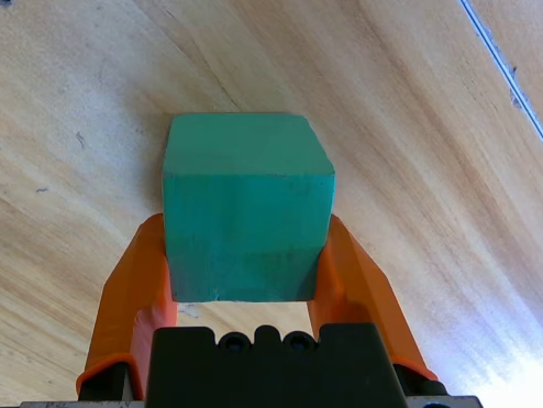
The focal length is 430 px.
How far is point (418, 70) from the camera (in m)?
0.129
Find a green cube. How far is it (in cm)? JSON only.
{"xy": [250, 176], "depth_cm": 9.8}
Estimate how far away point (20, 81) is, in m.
0.126
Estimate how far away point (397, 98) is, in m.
0.133
